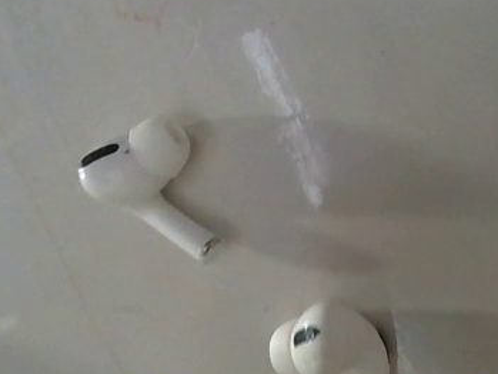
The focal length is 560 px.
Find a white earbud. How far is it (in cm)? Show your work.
Pixel: (127, 172)
Edge pixels: (140, 217), (188, 137)
Apparent span = √((188 - 140)² + (217 - 137)²) = 93 px
True span ≈ 2.0 cm
Depth = focal length · true span / apparent span = 560 · 2.0 / 93 = 12.0 cm
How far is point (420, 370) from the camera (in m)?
0.112
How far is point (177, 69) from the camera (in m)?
0.113
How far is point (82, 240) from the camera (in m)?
0.135
